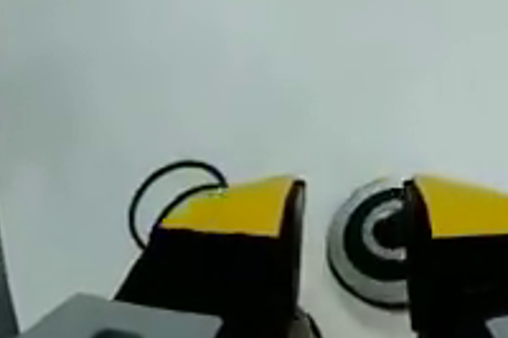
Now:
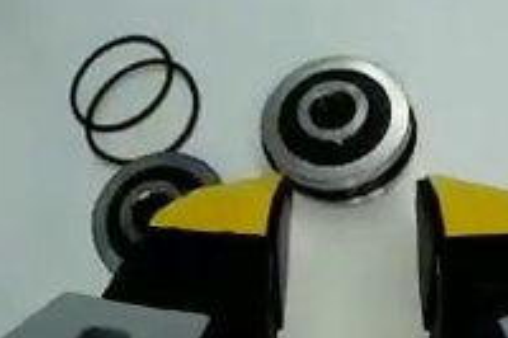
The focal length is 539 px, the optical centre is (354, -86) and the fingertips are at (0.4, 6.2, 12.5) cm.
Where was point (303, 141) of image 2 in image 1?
[362, 256]
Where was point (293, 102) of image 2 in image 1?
[355, 222]
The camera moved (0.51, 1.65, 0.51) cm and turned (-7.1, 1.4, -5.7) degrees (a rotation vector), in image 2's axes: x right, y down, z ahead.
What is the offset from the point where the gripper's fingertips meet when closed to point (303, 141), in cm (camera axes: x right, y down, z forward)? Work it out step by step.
In image 1: (362, 256)
Lens distortion: too large to triangulate
Depth by eye ≈ 13.4 cm
Right of the camera ≈ -1.4 cm
Down from the camera ≈ 6.0 cm
Offset = (right, down, depth) − fingertips = (-1.4, 6.0, 13.4) − (0.4, 6.2, 12.5) = (-1.8, -0.2, 0.9) cm
Is that point where the fingertips would close? maybe
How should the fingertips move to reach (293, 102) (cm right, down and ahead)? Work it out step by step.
In image 1: (355, 222)
Lens distortion: too large to triangulate
Depth by eye ≈ 14.5 cm
Right of the camera ≈ -1.7 cm
Down from the camera ≈ 5.3 cm
Offset = (right, down, depth) − fingertips = (-1.7, 5.3, 14.5) − (0.4, 6.2, 12.5) = (-2.1, -0.9, 2.0) cm
Is that point where the fingertips would close? no
